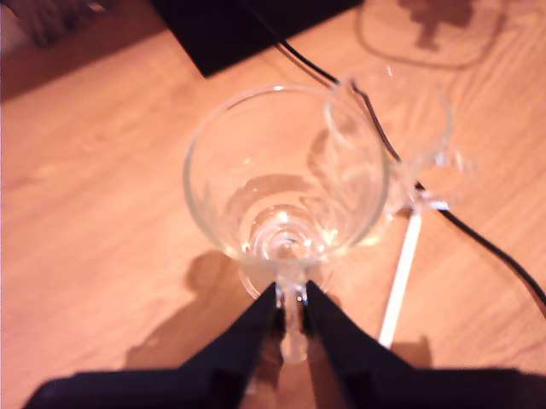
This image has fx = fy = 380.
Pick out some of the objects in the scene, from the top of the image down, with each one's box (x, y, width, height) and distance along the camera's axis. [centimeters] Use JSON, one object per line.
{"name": "black flat panel", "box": [152, 0, 210, 77], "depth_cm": 38.1}
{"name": "white stick", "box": [379, 212, 42, 137], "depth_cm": 25.3}

